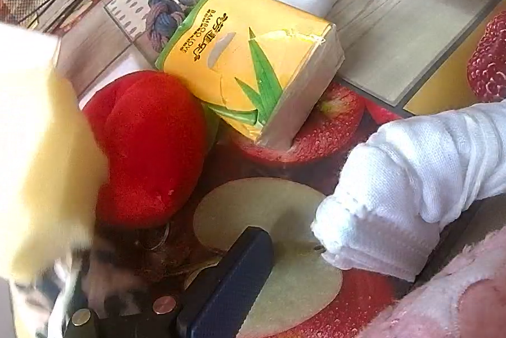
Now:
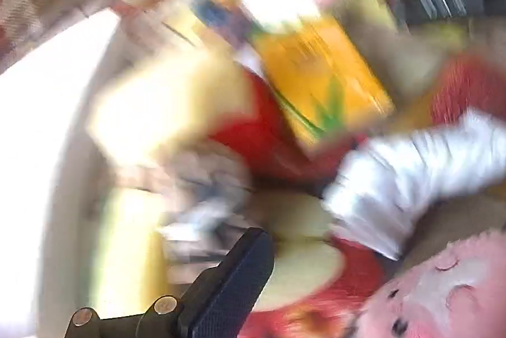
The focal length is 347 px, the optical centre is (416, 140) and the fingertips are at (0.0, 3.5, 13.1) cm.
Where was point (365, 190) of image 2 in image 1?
[371, 196]
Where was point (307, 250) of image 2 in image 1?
[297, 267]
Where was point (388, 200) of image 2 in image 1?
[404, 208]
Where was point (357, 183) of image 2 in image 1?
[360, 187]
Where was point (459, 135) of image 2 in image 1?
out of view
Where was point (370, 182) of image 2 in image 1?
[379, 185]
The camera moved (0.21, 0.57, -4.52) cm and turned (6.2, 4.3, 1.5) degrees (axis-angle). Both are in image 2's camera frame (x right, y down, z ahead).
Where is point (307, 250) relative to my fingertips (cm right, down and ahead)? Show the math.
In image 1: (297, 267)
Lens distortion: large, but it mostly cancels out here
With the camera's turn undone = (297, 267) rotated by (-6.2, -4.3, -1.5) degrees = (265, 320)
Parallax in y = 320 − 250 = 70 px
Pixels from centre = 320 − 140 = 180 px
Depth = (focal length × move down − pixels from centre × move ahead) / parallax = (347 × 0.57 − 180 × (-4.52)) / 70 = (197.79 − (-813.6)) / 70 = 1011.39 / 70 = 14.4 cm
Right of the camera ≈ -4.8 cm
Down from the camera ≈ 4.9 cm
Offset = (right, down, depth) − fingertips = (-4.8, 4.9, 14.4) − (0.0, 3.5, 13.1) = (-4.8, 1.4, 1.3) cm
Between the fingers? no
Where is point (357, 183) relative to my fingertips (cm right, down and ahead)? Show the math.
In image 1: (360, 187)
Lens distortion: small
With the camera's turn undone = (360, 187) rotated by (-6.2, -4.3, -1.5) degrees = (333, 229)
Parallax in y = 229 − 183 = 46 px
Pixels from centre = 229 − 140 = 89 px
Depth = (focal length × move down − pixels from centre × move ahead) / parallax = (347 × 0.57 − 89 × (-4.52)) / 46 = (197.79 − (-402.28)) / 46 = 600.07 / 46 = 13.0 cm
Right of the camera = (x − centre x) × depth / focal length = (357 − 416) × 13.0 / 347 = -2.2 cm
Down from the camera = (y − centre y) × depth / focal length = (183 − 140) × 13.0 / 347 = 1.6 cm
Offset = (right, down, depth) − fingertips = (-2.2, 1.6, 13.0) − (0.0, 3.5, 13.1) = (-2.2, -1.9, -0.1) cm
Between the fingers? maybe
